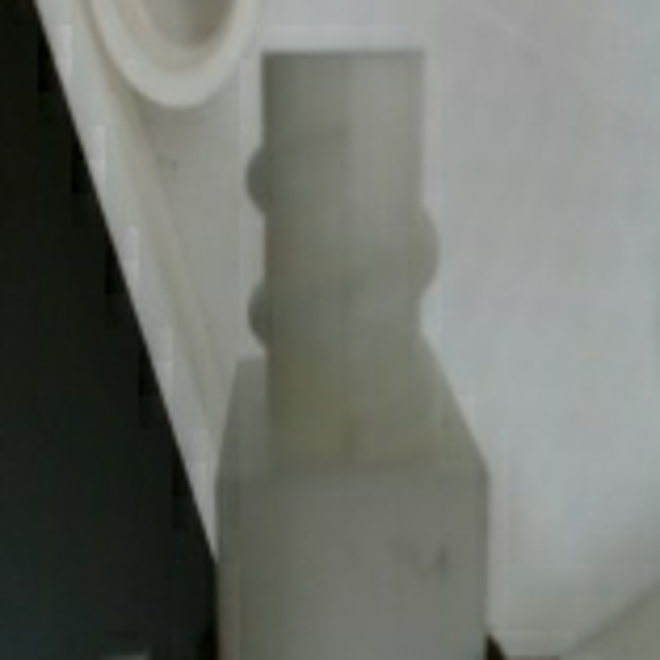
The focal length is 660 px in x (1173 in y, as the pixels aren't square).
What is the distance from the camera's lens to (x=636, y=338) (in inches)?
6.78

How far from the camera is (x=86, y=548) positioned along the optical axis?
169mm

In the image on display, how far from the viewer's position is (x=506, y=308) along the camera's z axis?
16.8 centimetres

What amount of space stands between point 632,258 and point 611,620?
0.187 feet

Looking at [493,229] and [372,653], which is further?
[493,229]

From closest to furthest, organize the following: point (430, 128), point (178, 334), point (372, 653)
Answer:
point (372, 653) < point (178, 334) < point (430, 128)

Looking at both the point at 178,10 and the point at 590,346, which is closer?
the point at 178,10

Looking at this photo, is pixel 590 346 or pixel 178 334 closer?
pixel 178 334

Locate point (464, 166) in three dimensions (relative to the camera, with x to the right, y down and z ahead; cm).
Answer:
(3.2, -2.2, 16.1)

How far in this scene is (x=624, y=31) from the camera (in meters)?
0.160

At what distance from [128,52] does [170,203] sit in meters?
0.028

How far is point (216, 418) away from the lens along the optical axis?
14.8 cm

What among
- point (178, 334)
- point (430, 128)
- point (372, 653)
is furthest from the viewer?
point (430, 128)

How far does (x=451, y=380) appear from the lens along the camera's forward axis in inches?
6.67

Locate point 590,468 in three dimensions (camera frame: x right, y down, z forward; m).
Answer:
(0.068, 0.021, 0.176)

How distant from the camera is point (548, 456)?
0.175 m

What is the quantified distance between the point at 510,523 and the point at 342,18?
0.281ft

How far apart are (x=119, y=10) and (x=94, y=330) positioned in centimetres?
4.8

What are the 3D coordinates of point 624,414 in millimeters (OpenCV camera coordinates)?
(76, 12, 175)

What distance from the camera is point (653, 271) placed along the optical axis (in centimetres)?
17.0

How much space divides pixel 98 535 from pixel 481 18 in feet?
0.388

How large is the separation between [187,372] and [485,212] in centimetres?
7.5

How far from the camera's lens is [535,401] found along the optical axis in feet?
0.564
